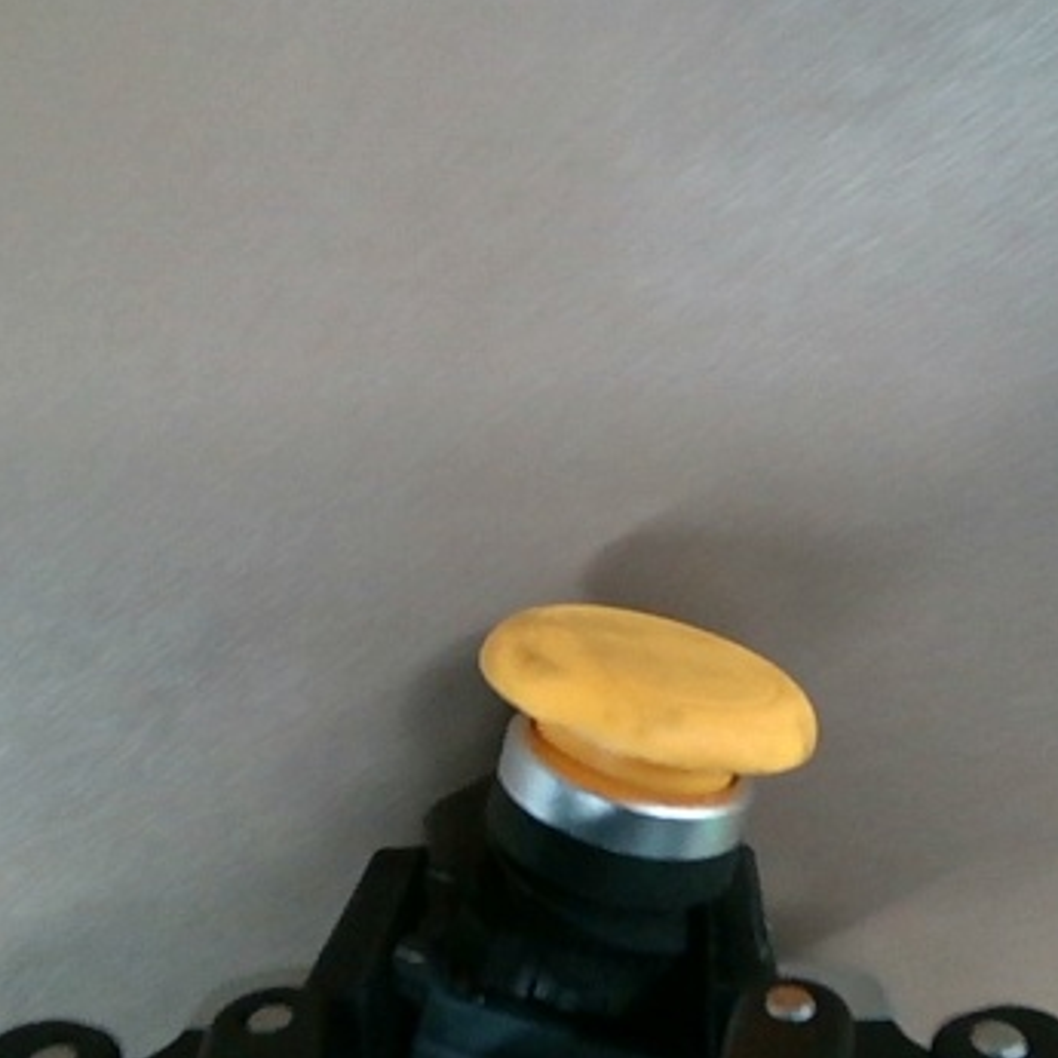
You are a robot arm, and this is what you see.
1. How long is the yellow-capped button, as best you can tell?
around 3.7cm
